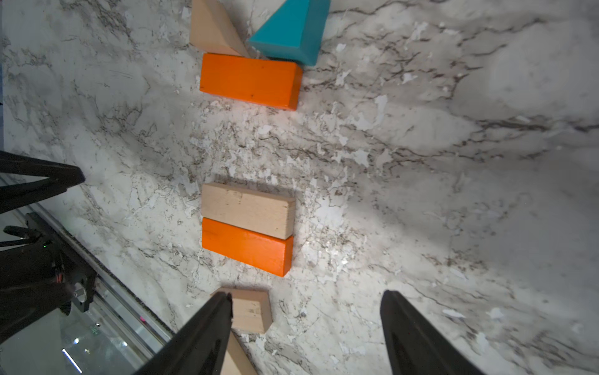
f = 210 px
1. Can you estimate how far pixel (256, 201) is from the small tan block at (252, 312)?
9 centimeters
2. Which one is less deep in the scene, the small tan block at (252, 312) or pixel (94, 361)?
the small tan block at (252, 312)
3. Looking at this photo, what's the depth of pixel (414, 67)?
13 centimeters
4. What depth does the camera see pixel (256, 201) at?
17 centimeters
